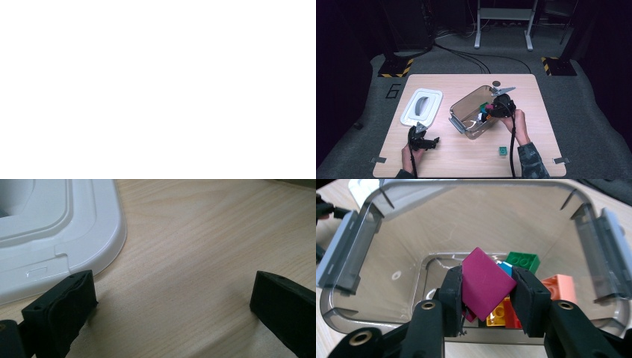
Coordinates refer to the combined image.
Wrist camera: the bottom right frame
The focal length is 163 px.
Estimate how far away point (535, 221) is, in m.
0.218
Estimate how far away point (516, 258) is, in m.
0.258
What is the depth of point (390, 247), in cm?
21.1
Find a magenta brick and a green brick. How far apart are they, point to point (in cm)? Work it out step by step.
Magenta brick: at (485, 285), depth ≈ 9.2 cm
Green brick: at (523, 260), depth ≈ 24.8 cm
Offset across the image ≈ 7.3 cm
Depth offset = 24.8 − 9.2 = 15.6 cm
Total distance = √(offset across the image² + depth offset²) = √(7.3² + 15.6²) = 17.2 cm
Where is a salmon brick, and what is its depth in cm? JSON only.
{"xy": [560, 287], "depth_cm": 15.3}
